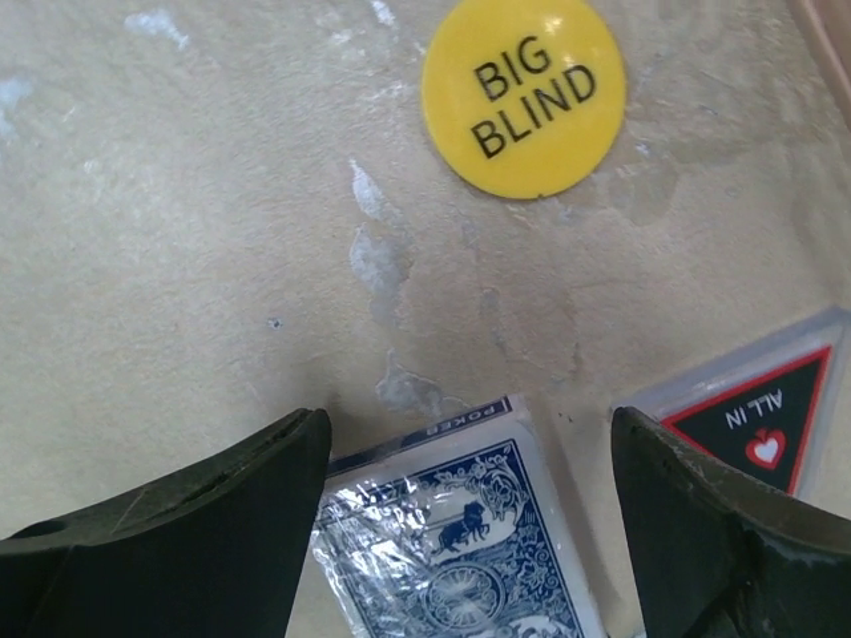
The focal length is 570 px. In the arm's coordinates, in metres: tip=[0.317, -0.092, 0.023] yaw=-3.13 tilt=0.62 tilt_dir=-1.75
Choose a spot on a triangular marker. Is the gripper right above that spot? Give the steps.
Triangular marker: pixel (745, 406)
Going straight down, the gripper lands at: (467, 420)
Error right in the picture ≈ 0.077 m
Error up in the picture ≈ 0.000 m
Picture right, in the arm's axes = (cos(yaw), sin(yaw)) = (cos(-3.13), sin(-3.13)) = (-1.000, -0.012)
Picture up, in the arm's axes = (-sin(yaw), cos(yaw)) = (0.012, -1.000)
Move = error right · picture right + error up · picture up = 0.077 · (-1.000, -0.012) + 0.000 · (0.012, -1.000) = (-0.077, -0.001) m
Target = tip + move = (0.317, -0.092) + (-0.077, -0.001) = (0.240, -0.093) m
Distance to move = √((-0.077)² + (-0.001)²) = 0.077 m
Lined up (within 0.02 m)? 0.077 ≥ 0.02, so no
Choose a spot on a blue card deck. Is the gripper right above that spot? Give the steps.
Blue card deck: pixel (444, 550)
Going straight down, the gripper lands at: (467, 420)
Error right in the picture ≈ -0.007 m
Error up in the picture ≈ -0.034 m
Picture right, in the arm's axes = (cos(yaw), sin(yaw)) = (cos(-3.13), sin(-3.13)) = (-1.000, -0.012)
Picture up, in the arm's axes = (-sin(yaw), cos(yaw)) = (0.012, -1.000)
Move = error right · picture right + error up · picture up = -0.007 · (-1.000, -0.012) + (-0.034) · (0.012, -1.000) = (0.007, 0.034) m
Target = tip + move = (0.317, -0.092) + (0.007, 0.034) = (0.324, -0.058) m
Distance to move = √(0.007² + 0.034²) = 0.035 m
Lined up (within 0.02 m)? 0.035 ≥ 0.02, so no
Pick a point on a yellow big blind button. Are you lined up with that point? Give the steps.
Yellow big blind button: pixel (523, 69)
Going straight down, the gripper lands at: (467, 420)
Error right in the picture ≈ 0.014 m
Error up in the picture ≈ 0.087 m
Picture right, in the arm's axes = (cos(yaw), sin(yaw)) = (cos(-3.13), sin(-3.13)) = (-1.000, -0.012)
Picture up, in the arm's axes = (-sin(yaw), cos(yaw)) = (0.012, -1.000)
Move = error right · picture right + error up · picture up = 0.014 · (-1.000, -0.012) + 0.087 · (0.012, -1.000) = (-0.013, -0.087) m
Target = tip + move = (0.317, -0.092) + (-0.013, -0.087) = (0.304, -0.179) m
Distance to move = √((-0.013)² + (-0.087)²) = 0.088 m
Lined up (within 0.02 m)? 0.088 ≥ 0.02, so no
